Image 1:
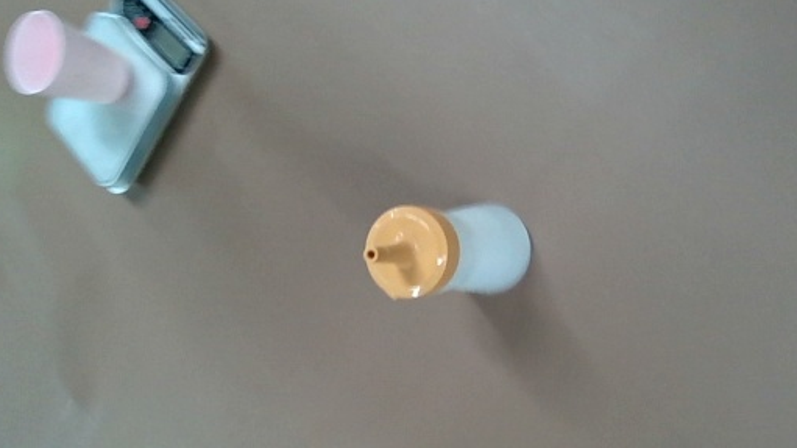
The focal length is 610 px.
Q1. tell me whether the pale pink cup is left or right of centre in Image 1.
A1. left

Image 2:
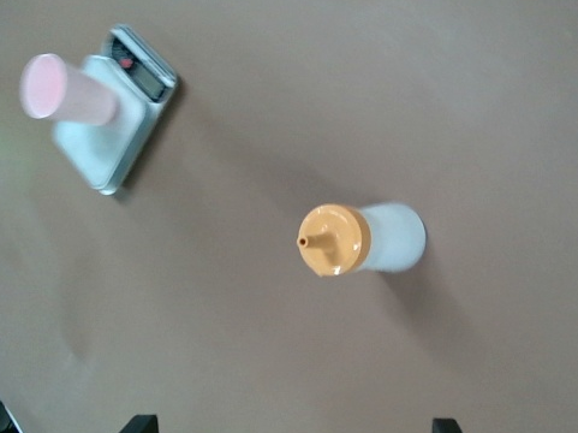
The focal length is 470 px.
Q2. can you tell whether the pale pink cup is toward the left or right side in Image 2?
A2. left

